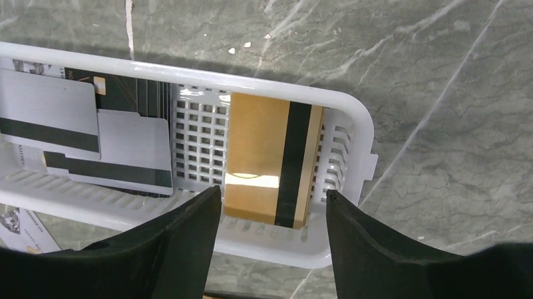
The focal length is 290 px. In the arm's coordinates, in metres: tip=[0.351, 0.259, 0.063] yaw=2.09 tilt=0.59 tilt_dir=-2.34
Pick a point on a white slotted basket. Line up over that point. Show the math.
White slotted basket: at (48, 194)
Going straight down, the gripper lands at: (284, 170)
Gap right in the picture ≈ -0.162 m
Gap up in the picture ≈ -0.020 m
Picture right, in the arm's axes = (cos(yaw), sin(yaw)) = (cos(2.09), sin(2.09)) = (-0.496, 0.868)
Picture up, in the arm's axes = (-sin(yaw), cos(yaw)) = (-0.868, -0.496)
Move = gap right × picture right + gap up × picture up = -0.162 × (-0.496, 0.868) + (-0.020) × (-0.868, -0.496) = (0.098, -0.131) m
New position = tip + move = (0.351, 0.259) + (0.098, -0.131) = (0.449, 0.128) m
Length of the move = √(0.098² + (-0.131)²) = 0.164 m
Lined up to begin with (within 0.02 m)? 0.164 ≥ 0.02, so no
